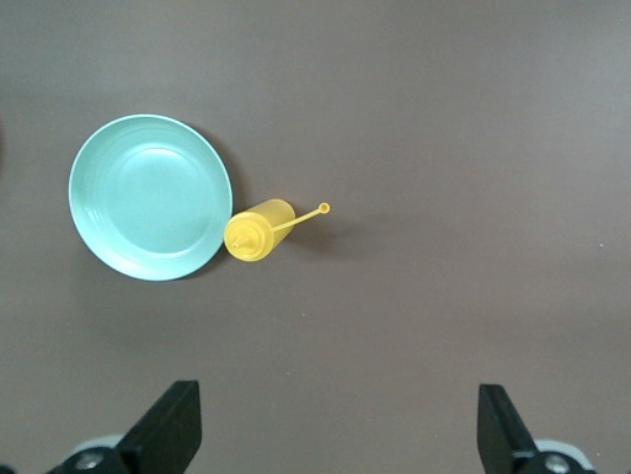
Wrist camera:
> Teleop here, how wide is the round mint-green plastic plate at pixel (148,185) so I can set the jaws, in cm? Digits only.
19.5
